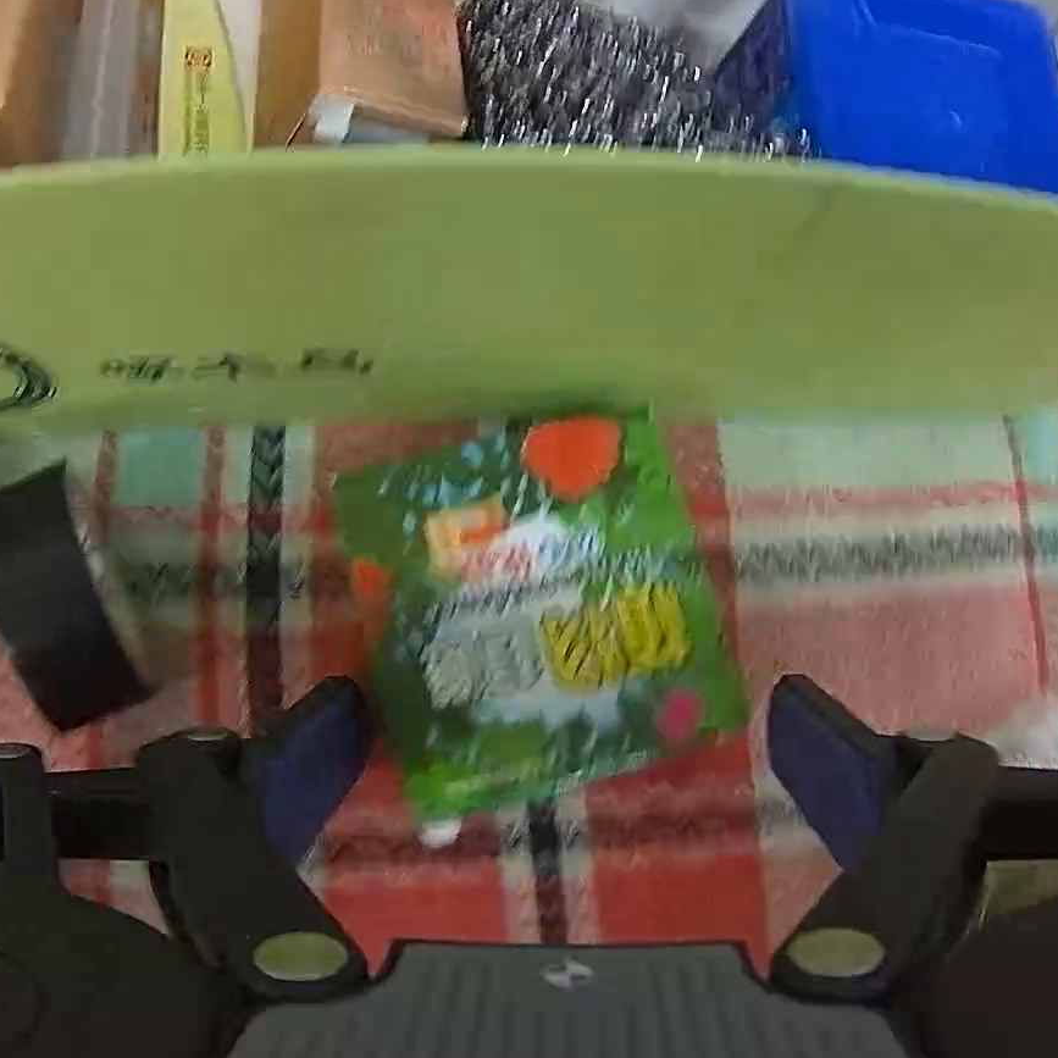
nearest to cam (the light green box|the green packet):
The light green box
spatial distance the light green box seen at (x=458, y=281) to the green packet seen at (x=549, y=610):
2.3 inches
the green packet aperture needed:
2.3 inches
